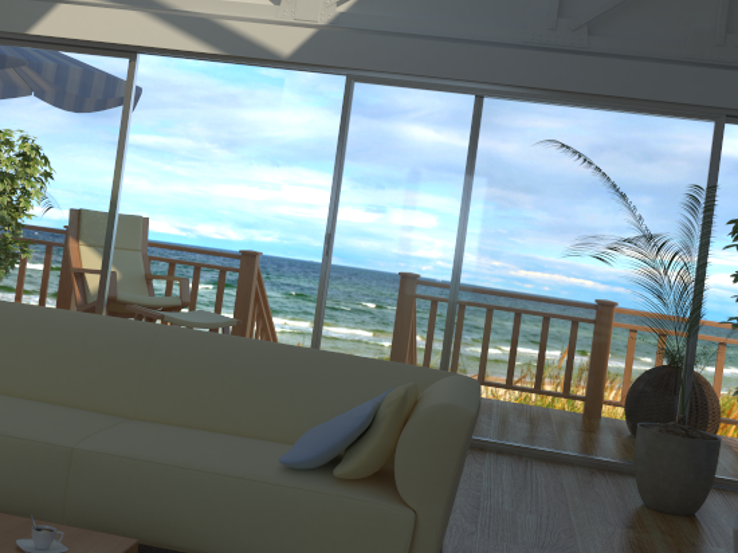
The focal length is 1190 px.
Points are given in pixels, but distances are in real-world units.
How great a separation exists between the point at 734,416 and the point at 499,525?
217cm

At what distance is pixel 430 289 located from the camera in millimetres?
6710

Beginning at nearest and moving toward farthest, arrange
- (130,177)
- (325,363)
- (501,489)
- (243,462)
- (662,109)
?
(243,462)
(325,363)
(501,489)
(662,109)
(130,177)

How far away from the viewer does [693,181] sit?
6524 millimetres

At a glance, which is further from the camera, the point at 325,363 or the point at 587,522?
the point at 587,522

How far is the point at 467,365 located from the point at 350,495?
10.3 ft

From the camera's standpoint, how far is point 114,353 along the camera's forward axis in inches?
173

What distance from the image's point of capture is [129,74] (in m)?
6.93

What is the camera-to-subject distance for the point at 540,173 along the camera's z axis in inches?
261

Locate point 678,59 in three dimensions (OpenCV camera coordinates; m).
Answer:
(1.65, -1.17, 6.46)

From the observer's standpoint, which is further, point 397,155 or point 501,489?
point 397,155

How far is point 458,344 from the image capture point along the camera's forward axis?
6702 millimetres

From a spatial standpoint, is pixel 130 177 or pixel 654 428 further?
pixel 130 177

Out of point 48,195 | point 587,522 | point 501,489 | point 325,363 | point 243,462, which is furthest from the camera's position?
point 48,195

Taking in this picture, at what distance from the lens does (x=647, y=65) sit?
646 cm

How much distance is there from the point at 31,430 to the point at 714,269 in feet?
13.4

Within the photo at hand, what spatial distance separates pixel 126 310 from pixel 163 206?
17.1ft

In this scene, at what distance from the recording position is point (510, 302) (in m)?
6.66

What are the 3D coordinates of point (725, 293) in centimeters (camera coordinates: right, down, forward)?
(190, 8, 657)

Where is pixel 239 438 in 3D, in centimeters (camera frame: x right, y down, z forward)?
(-45, 56, 413)

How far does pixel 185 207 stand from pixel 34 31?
21.2 feet

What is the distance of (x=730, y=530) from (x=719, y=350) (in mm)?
1310

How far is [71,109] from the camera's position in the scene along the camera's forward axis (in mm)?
6992
